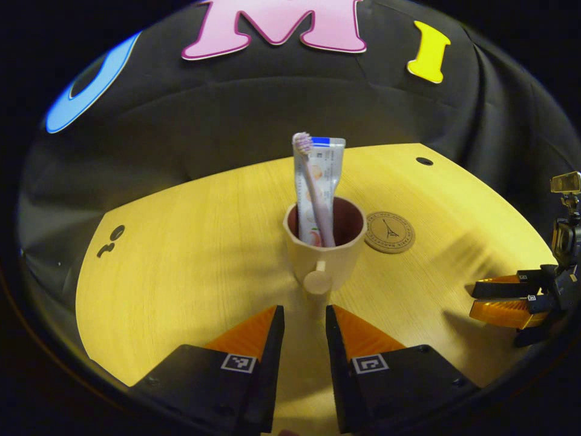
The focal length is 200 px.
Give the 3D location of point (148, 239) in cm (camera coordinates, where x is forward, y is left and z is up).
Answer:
(29.9, 27.5, -4.3)

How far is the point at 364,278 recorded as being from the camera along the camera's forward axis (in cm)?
21.6

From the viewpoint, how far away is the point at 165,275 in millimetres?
239

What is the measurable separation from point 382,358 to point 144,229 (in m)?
0.439

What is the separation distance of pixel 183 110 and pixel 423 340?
0.537 metres

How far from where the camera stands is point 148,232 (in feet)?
1.026

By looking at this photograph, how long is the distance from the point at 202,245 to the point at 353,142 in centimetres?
44.6

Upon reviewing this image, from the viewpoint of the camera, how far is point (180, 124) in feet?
0.964

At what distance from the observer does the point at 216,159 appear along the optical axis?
402mm

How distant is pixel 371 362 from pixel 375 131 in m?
0.543

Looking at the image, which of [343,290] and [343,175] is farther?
[343,175]

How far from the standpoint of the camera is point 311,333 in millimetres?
170

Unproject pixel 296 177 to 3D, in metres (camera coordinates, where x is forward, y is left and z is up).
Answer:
(0.164, -0.005, 0.039)

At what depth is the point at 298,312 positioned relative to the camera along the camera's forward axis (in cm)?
19.2

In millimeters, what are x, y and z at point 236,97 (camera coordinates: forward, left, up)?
(288, 106, 254)

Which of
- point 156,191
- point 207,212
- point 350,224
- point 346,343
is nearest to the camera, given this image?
point 346,343

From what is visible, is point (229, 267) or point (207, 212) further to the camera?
point (207, 212)

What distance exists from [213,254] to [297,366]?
20.4cm

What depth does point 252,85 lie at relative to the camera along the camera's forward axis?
0.275 meters

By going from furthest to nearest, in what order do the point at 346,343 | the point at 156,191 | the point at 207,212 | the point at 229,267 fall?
the point at 156,191 → the point at 207,212 → the point at 229,267 → the point at 346,343

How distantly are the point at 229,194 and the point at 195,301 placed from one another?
0.793 feet

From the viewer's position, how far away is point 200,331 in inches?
6.89

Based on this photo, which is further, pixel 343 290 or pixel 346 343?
pixel 343 290
